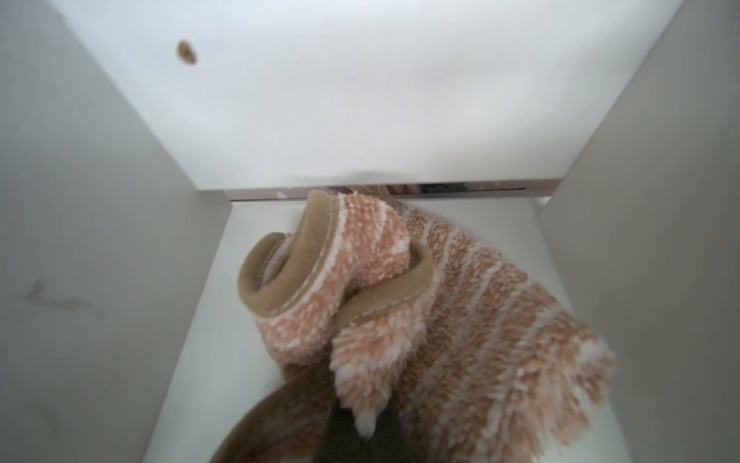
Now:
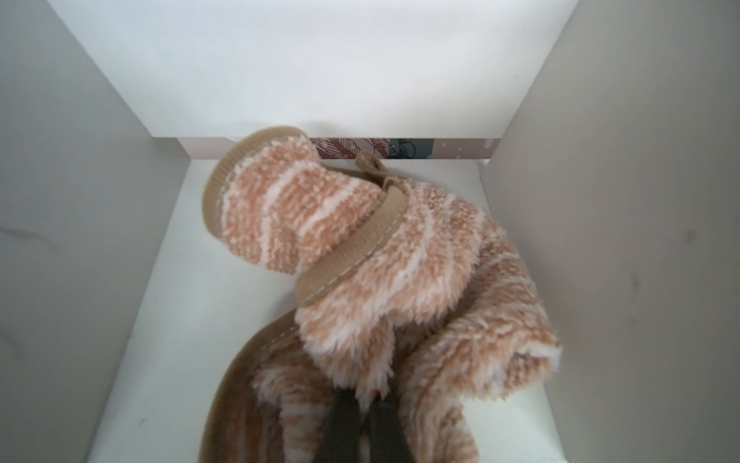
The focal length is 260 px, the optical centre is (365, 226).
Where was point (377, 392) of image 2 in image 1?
moved
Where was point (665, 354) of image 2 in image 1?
out of view
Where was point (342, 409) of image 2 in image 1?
on the gripper
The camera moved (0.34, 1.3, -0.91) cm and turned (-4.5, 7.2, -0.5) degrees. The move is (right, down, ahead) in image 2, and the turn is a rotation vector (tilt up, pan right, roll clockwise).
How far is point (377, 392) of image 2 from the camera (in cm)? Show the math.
Same point in image 1: it moved, so can't triangulate
Depth by eye ≈ 7.5 cm
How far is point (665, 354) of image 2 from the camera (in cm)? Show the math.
Same point in image 1: out of view, so can't triangulate
Depth by eye ≈ 6.7 cm
